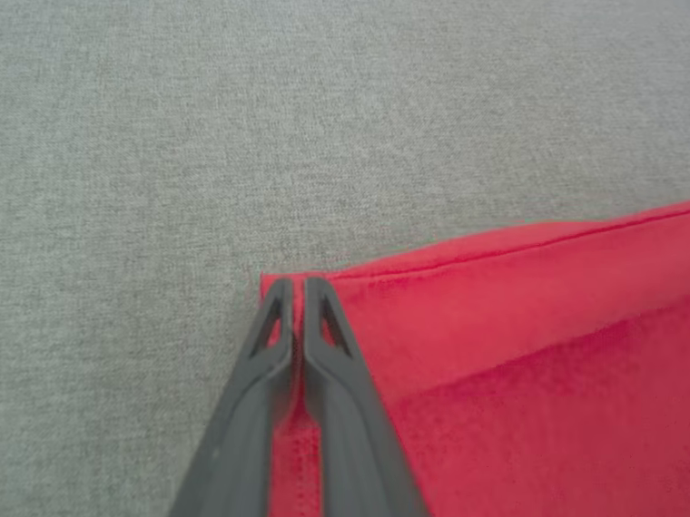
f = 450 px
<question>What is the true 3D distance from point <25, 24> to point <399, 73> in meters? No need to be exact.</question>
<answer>0.16</answer>
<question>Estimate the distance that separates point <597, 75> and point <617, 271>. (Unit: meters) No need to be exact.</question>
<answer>0.10</answer>
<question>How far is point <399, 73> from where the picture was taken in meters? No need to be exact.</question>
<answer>0.18</answer>
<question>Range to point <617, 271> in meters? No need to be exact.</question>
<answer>0.16</answer>
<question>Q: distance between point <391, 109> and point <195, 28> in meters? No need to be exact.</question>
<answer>0.09</answer>
